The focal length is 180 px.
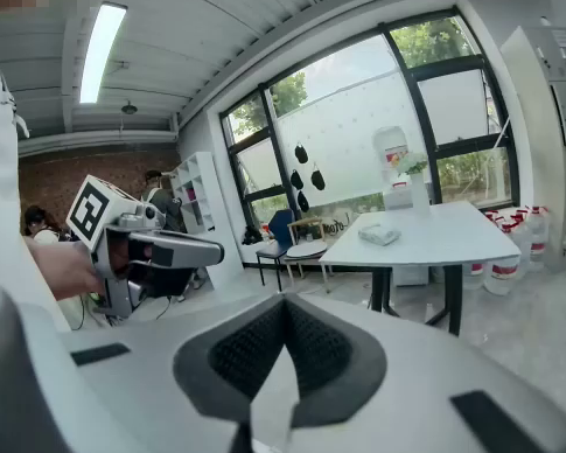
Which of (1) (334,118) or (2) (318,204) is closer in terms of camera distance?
(1) (334,118)

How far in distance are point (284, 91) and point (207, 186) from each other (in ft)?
5.566

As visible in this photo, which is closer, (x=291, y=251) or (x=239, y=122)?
(x=291, y=251)

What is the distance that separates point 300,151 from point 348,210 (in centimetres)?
95.8

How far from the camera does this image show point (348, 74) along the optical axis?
150.1 cm

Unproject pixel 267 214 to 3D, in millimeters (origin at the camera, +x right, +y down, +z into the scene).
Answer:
(-235, -188, 2711)

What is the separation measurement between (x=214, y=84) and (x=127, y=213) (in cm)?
275.6

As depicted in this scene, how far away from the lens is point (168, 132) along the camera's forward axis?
8.247 ft

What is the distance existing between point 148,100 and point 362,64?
2.957 metres

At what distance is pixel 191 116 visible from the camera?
2.455 meters

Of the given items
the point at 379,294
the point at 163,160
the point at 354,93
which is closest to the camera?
the point at 379,294

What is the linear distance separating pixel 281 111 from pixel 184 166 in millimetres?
1712

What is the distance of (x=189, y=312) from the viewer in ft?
5.969

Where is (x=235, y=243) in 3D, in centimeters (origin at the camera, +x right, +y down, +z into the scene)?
(-72.4, 26.4, 262.5)

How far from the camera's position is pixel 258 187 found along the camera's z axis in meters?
2.651

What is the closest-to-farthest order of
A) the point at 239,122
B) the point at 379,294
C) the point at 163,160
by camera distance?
1. the point at 379,294
2. the point at 239,122
3. the point at 163,160

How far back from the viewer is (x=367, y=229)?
795 mm

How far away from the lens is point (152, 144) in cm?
255.0

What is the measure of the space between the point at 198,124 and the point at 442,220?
3.298 m

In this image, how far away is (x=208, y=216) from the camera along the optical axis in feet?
8.016

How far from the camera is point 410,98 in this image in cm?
126.3

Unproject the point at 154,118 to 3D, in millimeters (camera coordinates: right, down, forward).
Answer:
(-2291, -1849, 2331)
